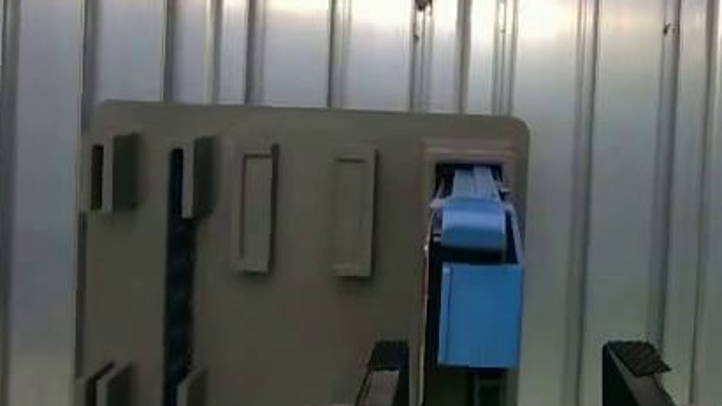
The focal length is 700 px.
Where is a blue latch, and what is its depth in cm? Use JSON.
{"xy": [478, 225], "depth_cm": 17.2}
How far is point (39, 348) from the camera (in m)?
0.338
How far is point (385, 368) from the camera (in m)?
0.136
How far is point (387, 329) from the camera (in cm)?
32.9
